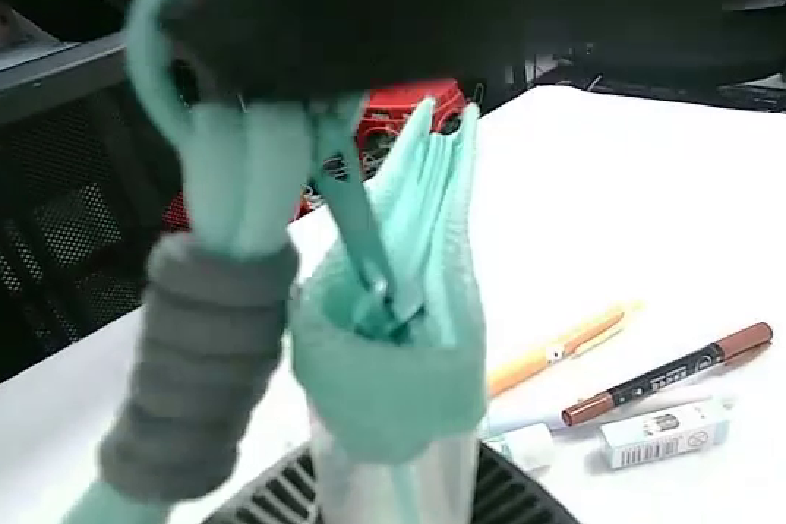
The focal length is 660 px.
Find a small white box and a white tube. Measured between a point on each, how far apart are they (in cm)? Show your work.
Small white box: at (659, 433), depth ≈ 30.2 cm
White tube: at (520, 450), depth ≈ 31.1 cm
Offset in the image plane ≈ 6.2 cm
Depth offset = 31.1 - 30.2 = 0.9 cm
Distance = √(offset in the image plane² + depth offset²) = √(6.2² + 0.9²) = 6.3 cm
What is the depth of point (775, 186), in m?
0.47
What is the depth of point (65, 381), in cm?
42.7
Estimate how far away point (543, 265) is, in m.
0.44
